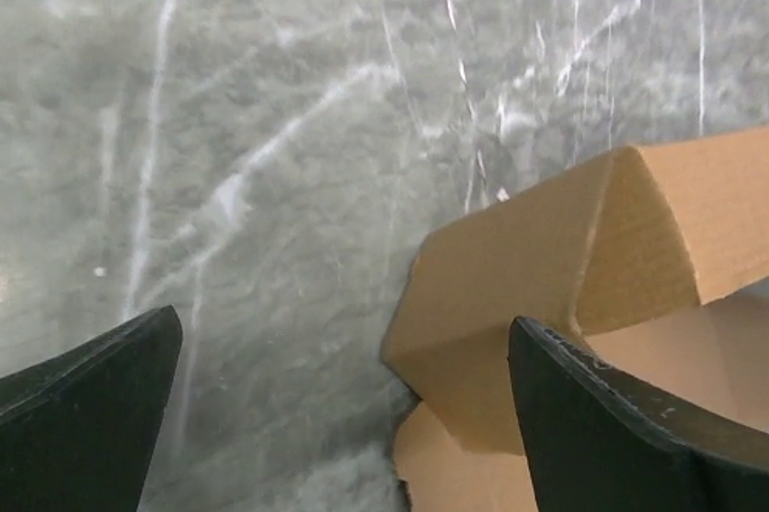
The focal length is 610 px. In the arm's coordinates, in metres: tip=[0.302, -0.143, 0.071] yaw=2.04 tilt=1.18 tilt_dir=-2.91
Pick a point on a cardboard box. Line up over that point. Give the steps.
Cardboard box: pixel (631, 252)
Spot straight below the gripper: (258, 344)
Gap right in the picture ≈ 0.064 m
Gap up in the picture ≈ 0.020 m
Picture right, in the arm's axes = (cos(yaw), sin(yaw)) = (cos(2.04), sin(2.04)) = (-0.452, 0.892)
Picture up, in the arm's axes = (-sin(yaw), cos(yaw)) = (-0.892, -0.452)
Move = gap right * picture right + gap up * picture up = 0.064 * (-0.452, 0.892) + 0.020 * (-0.892, -0.452) = (-0.047, 0.048) m
New position = tip + move = (0.302, -0.143) + (-0.047, 0.048) = (0.255, -0.095) m
Distance to move = sqrt((-0.047)^2 + 0.048^2) = 0.067 m
Lined up before moving (within 0.02 m)? 0.067 >= 0.02, so no
